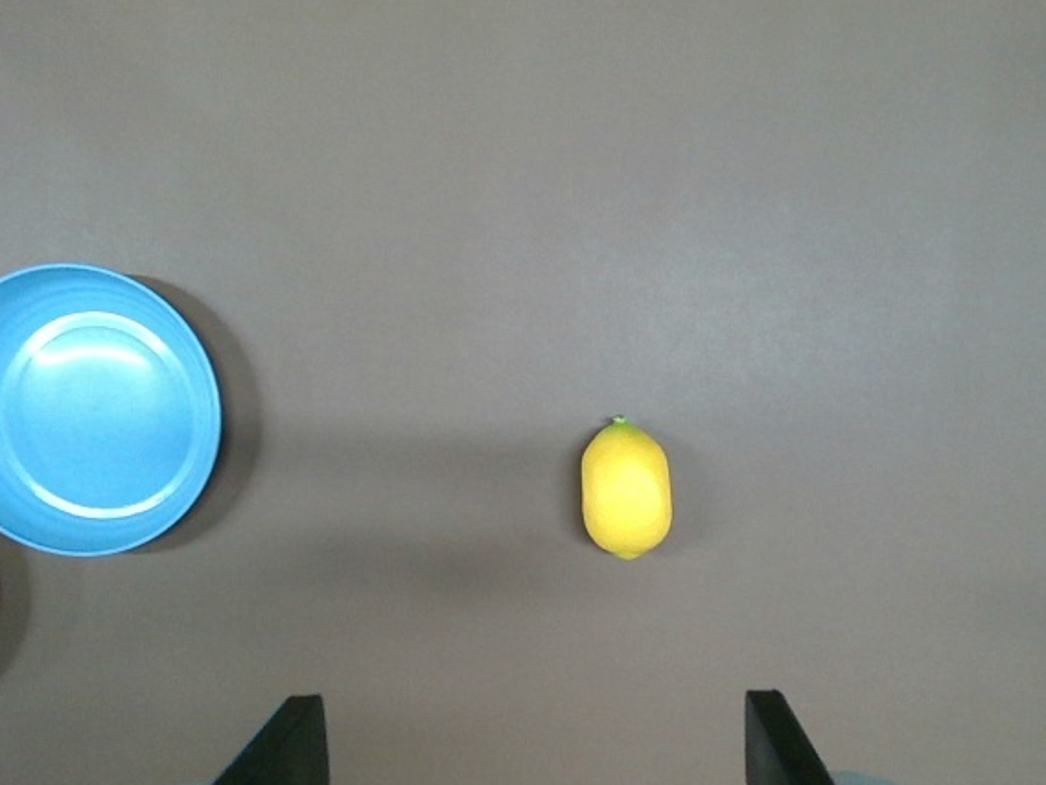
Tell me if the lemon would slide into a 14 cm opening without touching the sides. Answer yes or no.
yes
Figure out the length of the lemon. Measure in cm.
9.3 cm
